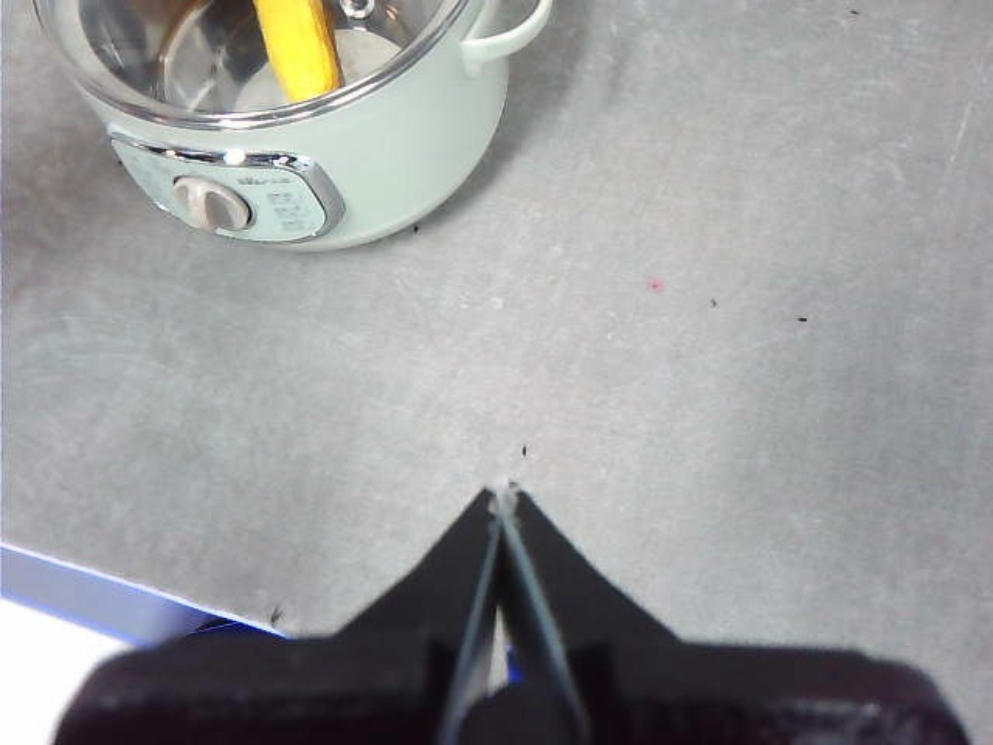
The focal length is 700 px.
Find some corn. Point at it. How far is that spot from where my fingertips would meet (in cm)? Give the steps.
Where the fingertips would meet: pixel (514, 538), depth ≈ 12.3 cm
Corn: pixel (295, 24), depth ≈ 40.6 cm
Forward = object depth − fingertip depth = 40.6 − 12.3 = 28.3 cm
Right of the fingertips ≈ -12.4 cm
Down from the fingertips ≈ -23.0 cm
Total distance = √(forward² + right² + down²) = √(28.3² + (-12.4)² + (-23.0)²) = 38.5 cm
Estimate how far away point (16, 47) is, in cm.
51.3
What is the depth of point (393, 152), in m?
0.37
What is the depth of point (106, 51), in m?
0.36
